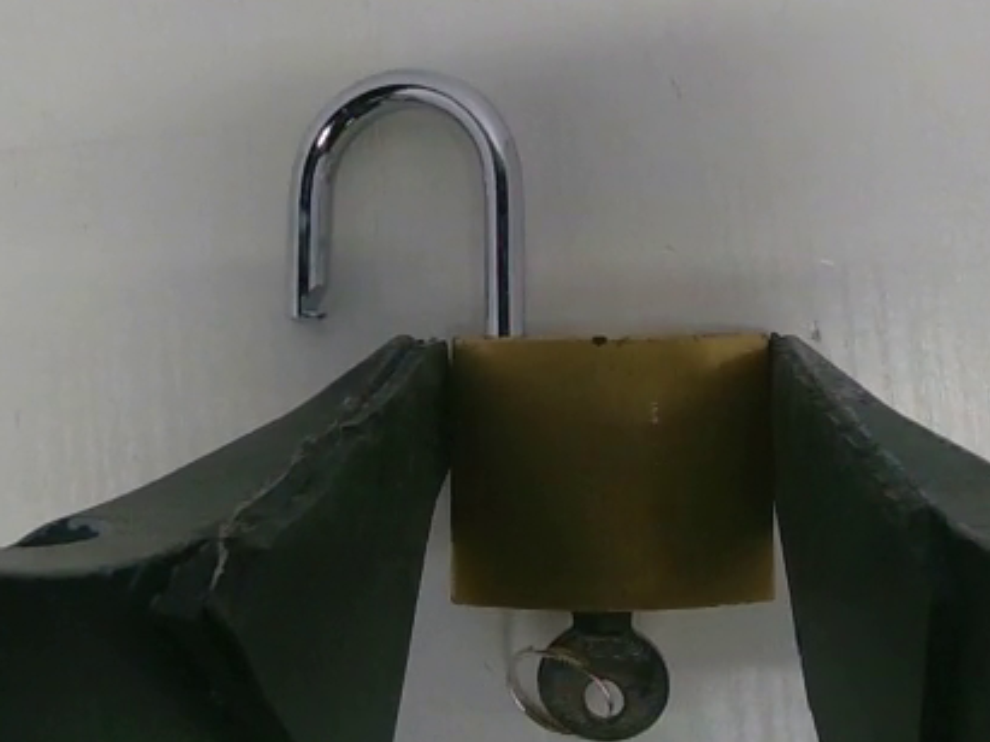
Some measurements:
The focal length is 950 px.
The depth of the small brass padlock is 0.129 meters.
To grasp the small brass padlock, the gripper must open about 0.045 meters.
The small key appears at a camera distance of 0.138 meters.
